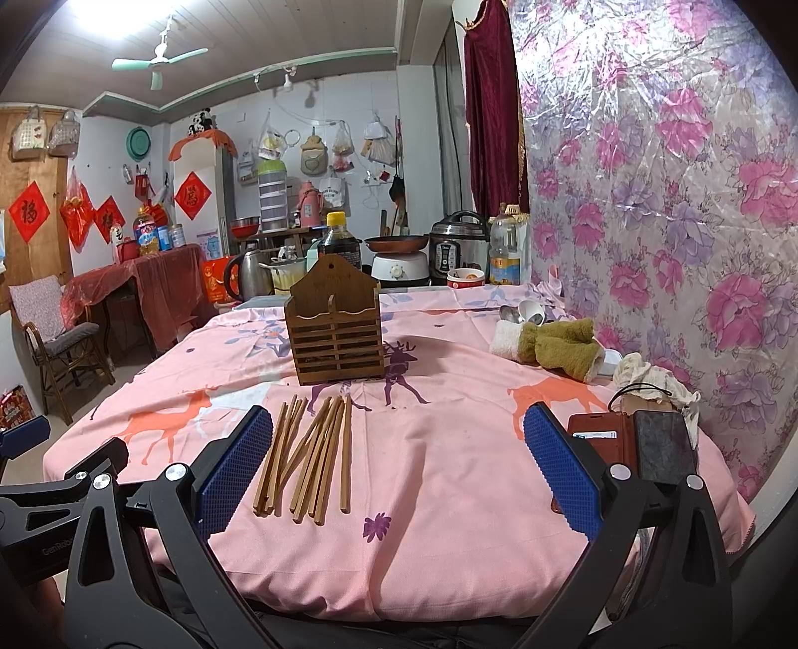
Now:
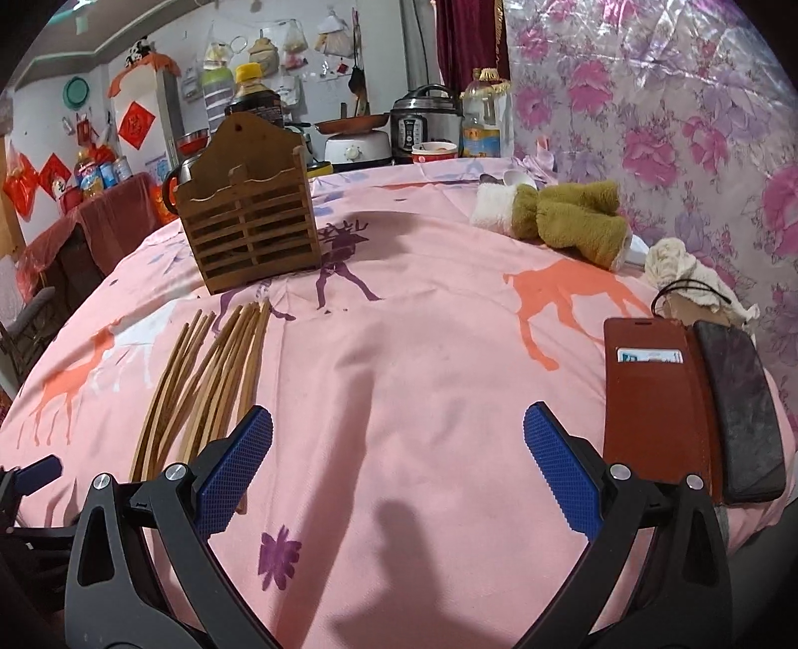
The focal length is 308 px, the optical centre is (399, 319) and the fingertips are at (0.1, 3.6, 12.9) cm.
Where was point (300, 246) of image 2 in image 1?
[372, 361]
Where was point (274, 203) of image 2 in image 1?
[358, 330]
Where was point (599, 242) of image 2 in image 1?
[575, 364]
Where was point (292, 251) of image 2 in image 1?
[366, 364]
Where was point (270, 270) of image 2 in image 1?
[348, 375]
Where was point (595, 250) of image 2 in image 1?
[572, 369]
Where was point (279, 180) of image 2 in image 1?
[363, 315]
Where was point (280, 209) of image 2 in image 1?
[361, 335]
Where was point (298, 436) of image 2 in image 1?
[383, 474]
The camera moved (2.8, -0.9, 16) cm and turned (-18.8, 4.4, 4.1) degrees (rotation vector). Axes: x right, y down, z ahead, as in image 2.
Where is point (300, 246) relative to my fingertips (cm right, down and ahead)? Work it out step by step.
Same point in image 1: (372, 361)
Lens distortion: too large to triangulate
Depth by eye ~ 32.0 cm
Right of the camera ~ -10.9 cm
Down from the camera ~ -8.0 cm
From the fingertips = (right, down, depth) - fingertips = (-10.9, -8.0, 32.0) - (0.1, 3.6, 12.9) = (-11.0, -11.6, 19.1) cm
Between the fingers? no
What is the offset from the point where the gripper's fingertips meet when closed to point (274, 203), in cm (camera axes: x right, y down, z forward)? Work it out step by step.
Same point in image 1: (358, 330)
Lens distortion: too large to triangulate
Depth by eye ~ 28.2 cm
Right of the camera ~ -12.8 cm
Down from the camera ~ -11.9 cm
From the fingertips = (right, down, depth) - fingertips = (-12.8, -11.9, 28.2) - (0.1, 3.6, 12.9) = (-12.9, -15.5, 15.3) cm
Between the fingers? no
